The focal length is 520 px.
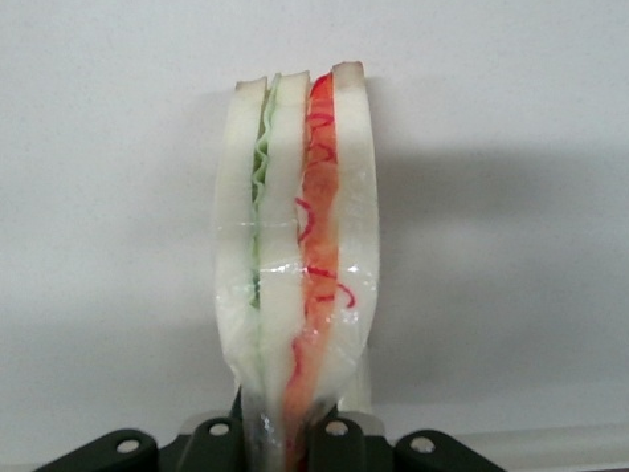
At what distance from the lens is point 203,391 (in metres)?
0.25

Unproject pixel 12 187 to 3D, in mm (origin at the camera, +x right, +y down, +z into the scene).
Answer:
(-129, -21, 223)

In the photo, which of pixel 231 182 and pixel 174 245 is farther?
pixel 174 245

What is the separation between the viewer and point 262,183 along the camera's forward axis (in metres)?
0.15

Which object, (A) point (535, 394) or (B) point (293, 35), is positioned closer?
(B) point (293, 35)

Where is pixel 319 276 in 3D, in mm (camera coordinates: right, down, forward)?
(2, 11, 140)

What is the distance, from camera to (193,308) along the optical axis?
240mm

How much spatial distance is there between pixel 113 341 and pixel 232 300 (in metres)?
0.13

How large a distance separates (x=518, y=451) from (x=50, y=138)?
0.27 meters

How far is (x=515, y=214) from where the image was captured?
0.22m

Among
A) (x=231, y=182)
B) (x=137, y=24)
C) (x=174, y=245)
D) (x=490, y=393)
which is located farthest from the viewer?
(x=490, y=393)

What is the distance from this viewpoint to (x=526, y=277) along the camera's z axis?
233 millimetres

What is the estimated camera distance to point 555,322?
0.24 meters

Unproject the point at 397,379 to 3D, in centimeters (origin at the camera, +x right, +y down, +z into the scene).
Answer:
(4.1, 7.0, 25.0)

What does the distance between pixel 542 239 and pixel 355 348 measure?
5.16 inches

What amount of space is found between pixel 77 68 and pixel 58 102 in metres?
0.02

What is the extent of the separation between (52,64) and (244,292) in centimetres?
13.8

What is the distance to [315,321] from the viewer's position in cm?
13.6

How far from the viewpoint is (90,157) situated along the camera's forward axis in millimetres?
218

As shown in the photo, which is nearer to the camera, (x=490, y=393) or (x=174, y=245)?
(x=174, y=245)

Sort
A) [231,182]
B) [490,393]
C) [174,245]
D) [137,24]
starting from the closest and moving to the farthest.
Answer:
1. [231,182]
2. [137,24]
3. [174,245]
4. [490,393]

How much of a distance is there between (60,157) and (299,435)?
15.9cm

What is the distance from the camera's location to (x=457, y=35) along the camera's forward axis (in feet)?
0.66
